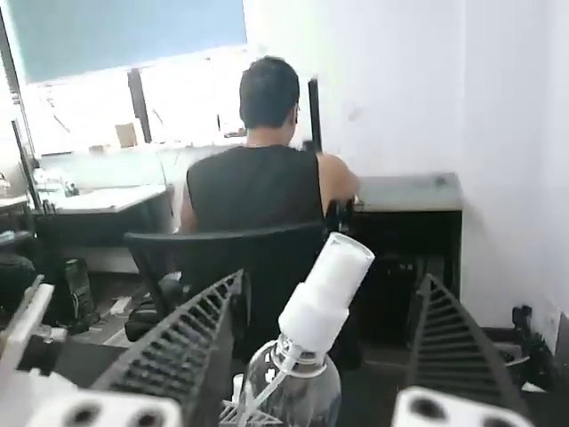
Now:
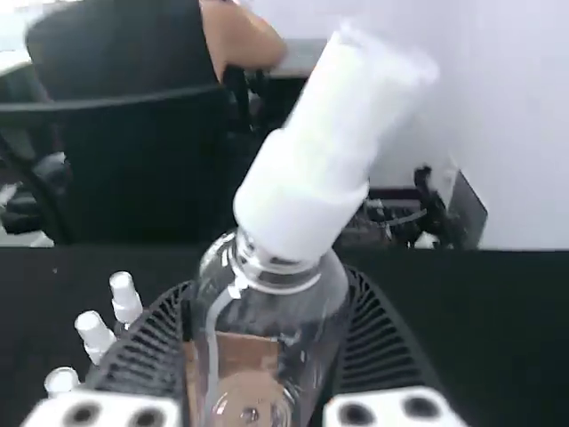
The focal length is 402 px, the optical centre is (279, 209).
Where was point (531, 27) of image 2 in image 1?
out of view
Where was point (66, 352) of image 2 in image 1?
out of view
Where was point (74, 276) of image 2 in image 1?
hidden
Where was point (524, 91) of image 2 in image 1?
out of view
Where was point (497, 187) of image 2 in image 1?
out of view
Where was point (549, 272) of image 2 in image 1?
out of view
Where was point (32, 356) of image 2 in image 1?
out of view
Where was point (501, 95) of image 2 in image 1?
out of view
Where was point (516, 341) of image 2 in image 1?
out of view
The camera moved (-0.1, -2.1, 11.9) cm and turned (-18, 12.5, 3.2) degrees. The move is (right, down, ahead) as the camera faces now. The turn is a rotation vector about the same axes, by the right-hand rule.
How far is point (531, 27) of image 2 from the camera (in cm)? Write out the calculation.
Match in image 1: out of view, so can't triangulate
Depth by eye ≈ 71.7 cm
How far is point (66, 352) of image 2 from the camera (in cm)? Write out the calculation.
Match in image 1: out of view, so can't triangulate
Depth by eye ≈ 43.3 cm
